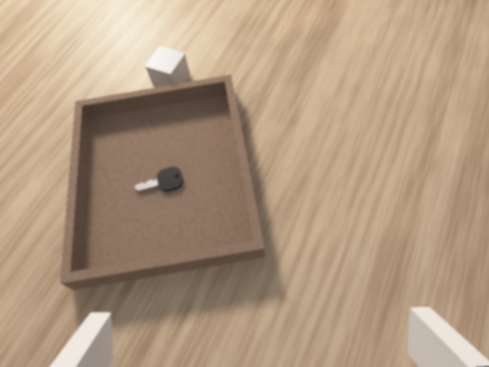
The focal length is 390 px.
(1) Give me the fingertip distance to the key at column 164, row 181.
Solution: 22.6 centimeters.
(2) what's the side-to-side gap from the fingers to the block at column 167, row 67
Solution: 7.2 centimeters left.
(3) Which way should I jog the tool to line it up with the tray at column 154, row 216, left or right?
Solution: Left.
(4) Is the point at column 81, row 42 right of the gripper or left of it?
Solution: Left.
